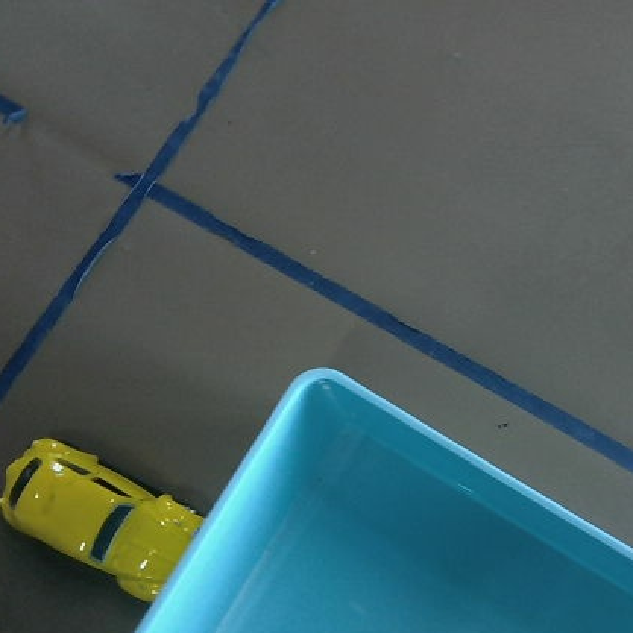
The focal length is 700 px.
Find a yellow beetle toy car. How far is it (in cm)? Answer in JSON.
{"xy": [66, 500], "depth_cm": 33.0}
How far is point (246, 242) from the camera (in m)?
0.40
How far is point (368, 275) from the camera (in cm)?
39.2
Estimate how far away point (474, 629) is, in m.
0.35
